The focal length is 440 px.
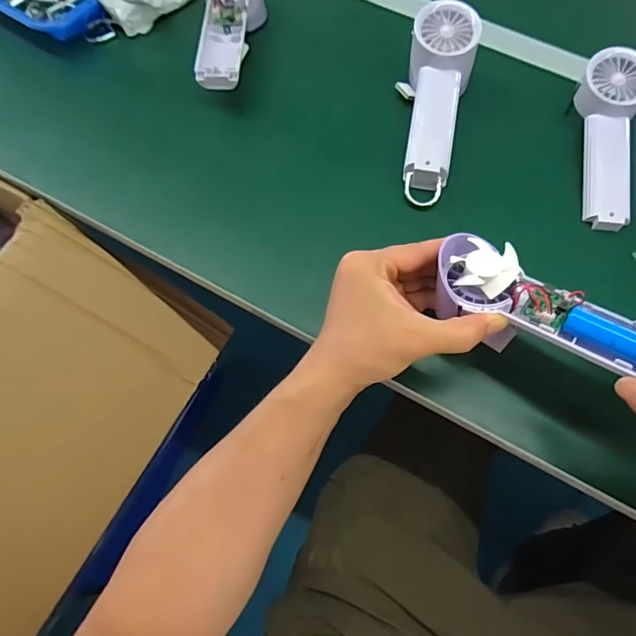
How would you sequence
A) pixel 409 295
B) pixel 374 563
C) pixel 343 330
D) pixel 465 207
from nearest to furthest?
pixel 343 330 → pixel 409 295 → pixel 374 563 → pixel 465 207

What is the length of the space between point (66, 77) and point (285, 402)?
1.517 feet

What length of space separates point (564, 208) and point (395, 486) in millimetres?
325

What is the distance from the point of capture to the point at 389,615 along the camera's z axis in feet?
1.276

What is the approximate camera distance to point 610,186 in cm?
38.7

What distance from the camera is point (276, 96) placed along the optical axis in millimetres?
509

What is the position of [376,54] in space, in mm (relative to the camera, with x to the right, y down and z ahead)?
(71, -291, 519)

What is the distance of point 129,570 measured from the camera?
12.50 inches

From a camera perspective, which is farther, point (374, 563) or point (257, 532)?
point (374, 563)

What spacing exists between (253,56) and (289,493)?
1.504 ft

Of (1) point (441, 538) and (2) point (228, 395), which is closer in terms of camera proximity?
(1) point (441, 538)

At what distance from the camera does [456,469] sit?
1.618 feet

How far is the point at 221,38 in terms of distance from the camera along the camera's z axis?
49.9 centimetres

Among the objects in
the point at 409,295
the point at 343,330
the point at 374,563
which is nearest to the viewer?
the point at 343,330

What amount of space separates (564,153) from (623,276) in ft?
0.472

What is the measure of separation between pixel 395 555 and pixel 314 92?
49.2 cm

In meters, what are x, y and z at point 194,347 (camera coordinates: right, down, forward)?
(-0.129, 0.036, 0.506)

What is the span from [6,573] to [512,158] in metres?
0.705

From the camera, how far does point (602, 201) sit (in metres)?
0.385

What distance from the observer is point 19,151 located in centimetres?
49.1

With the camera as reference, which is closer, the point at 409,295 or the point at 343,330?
the point at 343,330

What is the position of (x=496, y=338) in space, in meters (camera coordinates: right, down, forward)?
(0.138, 0.017, 0.324)

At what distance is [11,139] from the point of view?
19.63 inches
